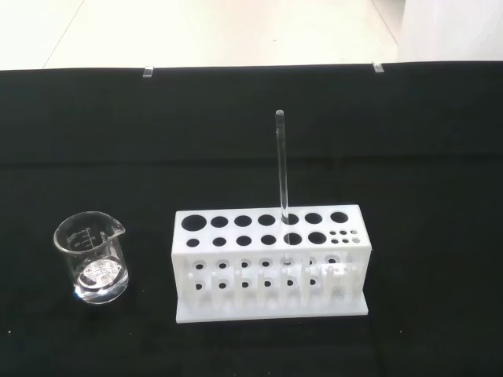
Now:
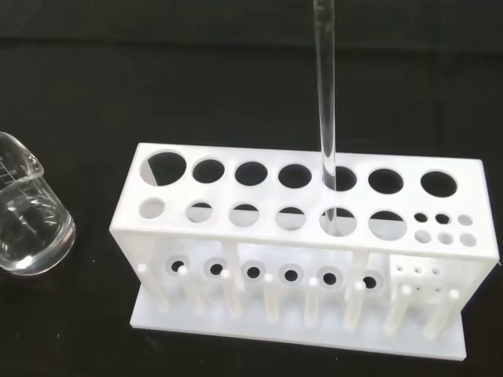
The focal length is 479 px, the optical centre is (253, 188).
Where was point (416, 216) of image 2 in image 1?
[330, 232]
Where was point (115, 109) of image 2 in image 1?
[136, 202]
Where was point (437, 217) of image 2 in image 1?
[340, 232]
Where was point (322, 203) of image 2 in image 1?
[283, 231]
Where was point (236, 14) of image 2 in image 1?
[205, 140]
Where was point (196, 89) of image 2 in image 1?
[188, 187]
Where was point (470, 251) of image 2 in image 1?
[357, 244]
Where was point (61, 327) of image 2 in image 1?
[131, 329]
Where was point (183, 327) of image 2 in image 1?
[209, 318]
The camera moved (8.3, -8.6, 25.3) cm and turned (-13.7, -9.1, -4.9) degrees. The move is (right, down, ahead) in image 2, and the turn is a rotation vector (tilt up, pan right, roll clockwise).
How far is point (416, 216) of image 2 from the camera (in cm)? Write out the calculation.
In image 1: (330, 232)
Lens distortion: small
Without the rotation = (330, 232) rotated by (13.7, 9.1, 4.9) degrees = (412, 126)
Parallax in y = 126 - 216 = -90 px
Pixels from centre = 126 - 188 = -62 px
Depth = (focal length * move down - pixels from centre * move ahead) / parallax = (479 * (-8.6) - (-62) * 25.3) / (-90) = (-4119.4 - (-1568.6)) / (-90) = -2550.8 / (-90) = 28.3 cm
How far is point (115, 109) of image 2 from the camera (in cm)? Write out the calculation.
In image 1: (136, 202)
Lens distortion: small
Without the rotation = (136, 202) rotated by (13.7, 9.1, 4.9) degrees = (217, 80)
Parallax in x = 217 - 115 = 102 px
Pixels from centre = 217 - 253 = -36 px
Depth = (focal length * move right - pixels from centre * move ahead) / parallax = (479 * 8.3 - (-36) * 25.3) / 102 = (3975.7 - (-910.8)) / 102 = 4886.5 / 102 = 47.9 cm
